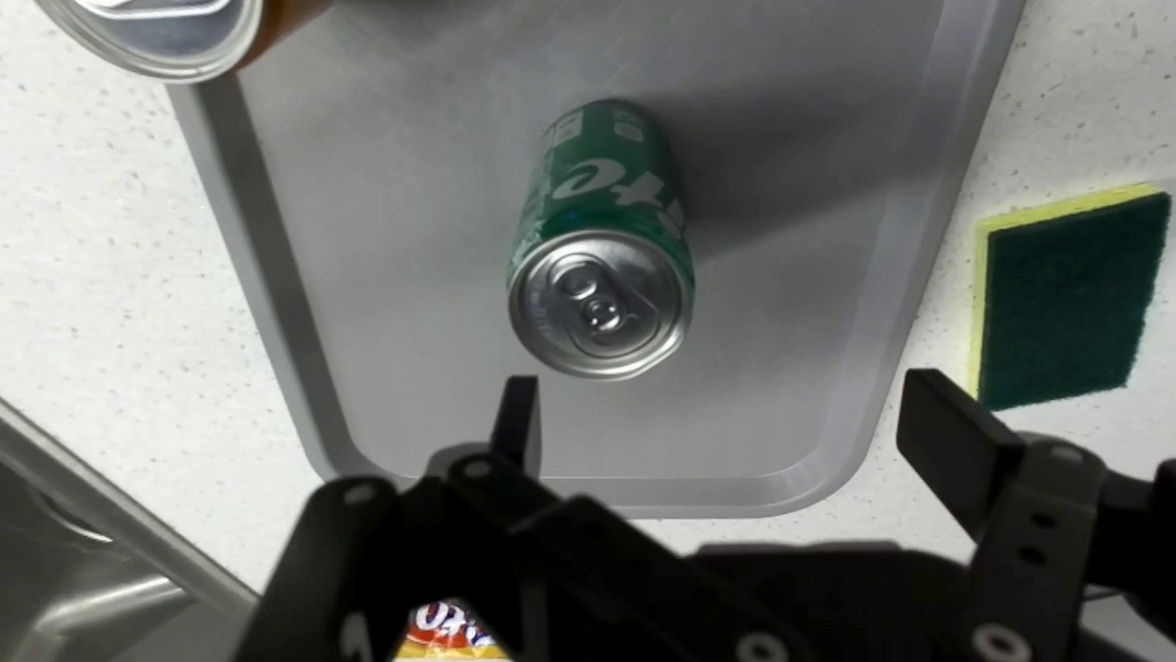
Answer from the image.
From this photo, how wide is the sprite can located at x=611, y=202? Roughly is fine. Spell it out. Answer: Five centimetres.
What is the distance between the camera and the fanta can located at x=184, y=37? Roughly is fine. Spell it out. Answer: Fifteen centimetres.
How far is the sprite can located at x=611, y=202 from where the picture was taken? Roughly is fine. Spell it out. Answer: Nineteen centimetres.
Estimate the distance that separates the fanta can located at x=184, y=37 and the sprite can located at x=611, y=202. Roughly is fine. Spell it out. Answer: Eleven centimetres.
